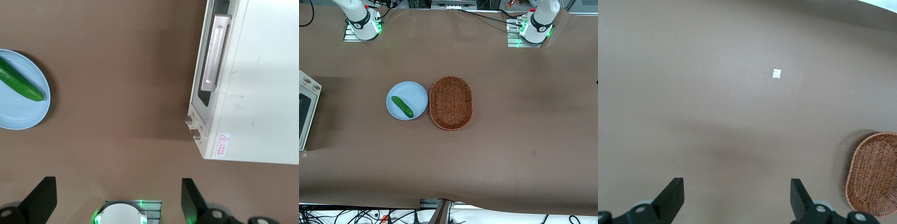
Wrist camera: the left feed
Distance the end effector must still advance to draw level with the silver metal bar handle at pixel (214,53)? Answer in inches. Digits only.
9.2
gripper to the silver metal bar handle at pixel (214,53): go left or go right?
right
